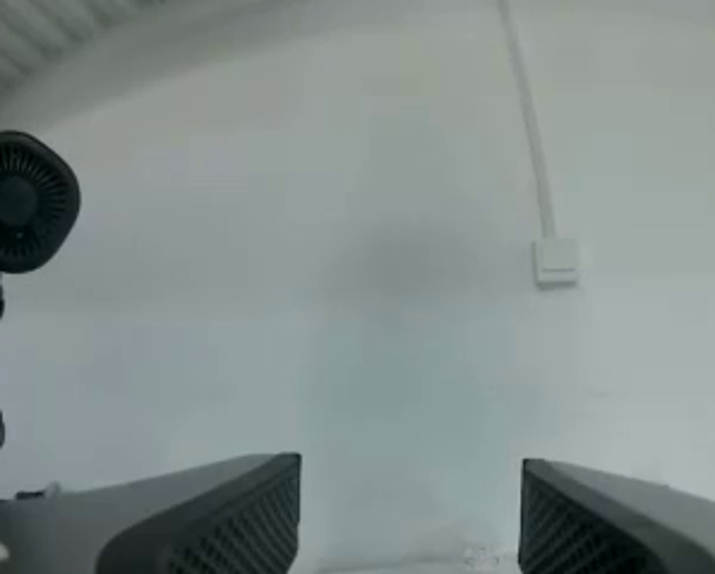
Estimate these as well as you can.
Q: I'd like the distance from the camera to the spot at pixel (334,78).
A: Somewhere near 894 mm.
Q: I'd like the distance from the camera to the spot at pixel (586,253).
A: Somewhere near 653 mm.
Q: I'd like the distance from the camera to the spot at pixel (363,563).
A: Somewhere near 659 mm.
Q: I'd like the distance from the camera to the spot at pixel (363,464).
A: Somewhere near 702 mm.
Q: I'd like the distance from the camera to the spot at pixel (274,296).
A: Somewhere near 817 mm.
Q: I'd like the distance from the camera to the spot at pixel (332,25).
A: Somewhere near 942 mm.
